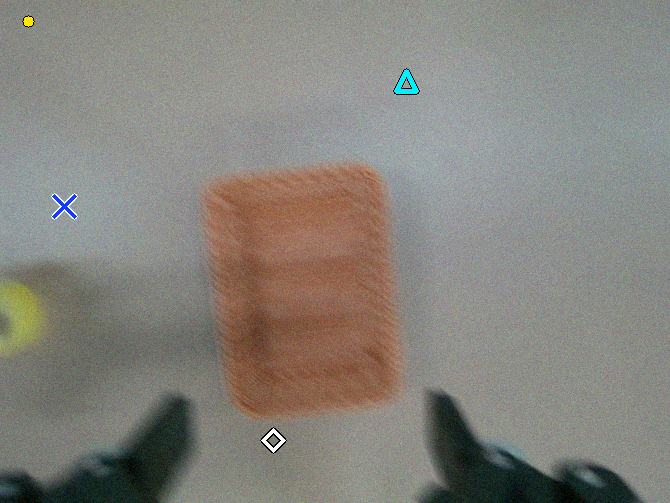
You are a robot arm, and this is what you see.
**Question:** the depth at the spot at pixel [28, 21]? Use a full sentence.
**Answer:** The distance between the lens and the spot at pixel [28, 21] is 57 cm.

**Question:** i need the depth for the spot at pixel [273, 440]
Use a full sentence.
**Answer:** Along the camera's viewing axis, the spot at pixel [273, 440] is 65 cm out.

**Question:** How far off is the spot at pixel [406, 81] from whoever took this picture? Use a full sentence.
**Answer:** Along the camera's viewing axis, the spot at pixel [406, 81] is 58 cm out.

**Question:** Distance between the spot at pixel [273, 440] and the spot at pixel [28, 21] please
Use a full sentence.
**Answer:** The distance separating the spot at pixel [273, 440] and the spot at pixel [28, 21] is roughly 71 cm.

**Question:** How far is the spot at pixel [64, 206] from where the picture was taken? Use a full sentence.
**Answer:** Measured from the camera, the spot at pixel [64, 206] is 60 cm away.

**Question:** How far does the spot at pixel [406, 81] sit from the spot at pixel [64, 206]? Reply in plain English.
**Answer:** Straight-line distance, the spot at pixel [64, 206] to the spot at pixel [406, 81]: 54 cm.

